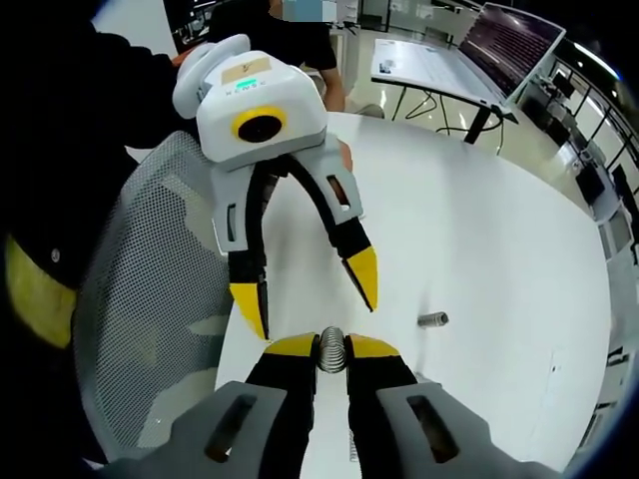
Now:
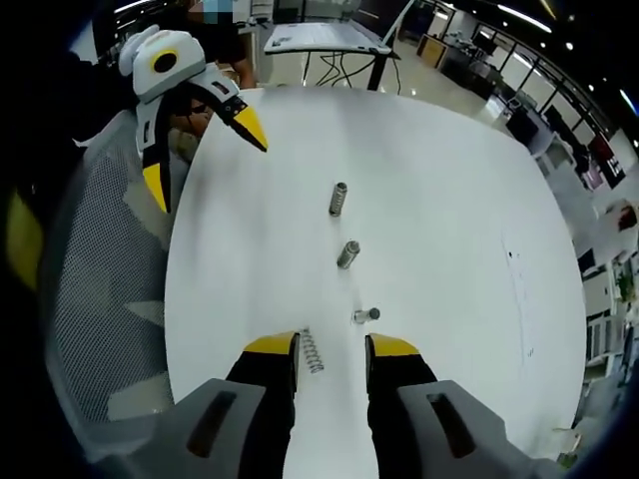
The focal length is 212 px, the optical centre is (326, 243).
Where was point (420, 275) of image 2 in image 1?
[474, 391]
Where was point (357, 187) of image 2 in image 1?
[451, 290]
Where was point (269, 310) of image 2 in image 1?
[330, 406]
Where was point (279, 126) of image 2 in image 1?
[377, 180]
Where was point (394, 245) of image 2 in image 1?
[464, 362]
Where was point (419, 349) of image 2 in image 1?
hidden
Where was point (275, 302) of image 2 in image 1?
[338, 401]
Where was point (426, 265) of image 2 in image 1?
[483, 382]
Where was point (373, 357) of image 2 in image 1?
on the gripper
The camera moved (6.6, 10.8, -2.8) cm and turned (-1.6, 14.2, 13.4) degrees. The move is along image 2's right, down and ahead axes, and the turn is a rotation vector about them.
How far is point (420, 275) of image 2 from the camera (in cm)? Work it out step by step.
Match in image 1: (474, 391)
Lens distortion: too large to triangulate
Estimated depth: about 26.4 cm
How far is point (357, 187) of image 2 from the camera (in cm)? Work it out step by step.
Match in image 1: (451, 290)
Lens distortion: too large to triangulate
Estimated depth: about 30.9 cm
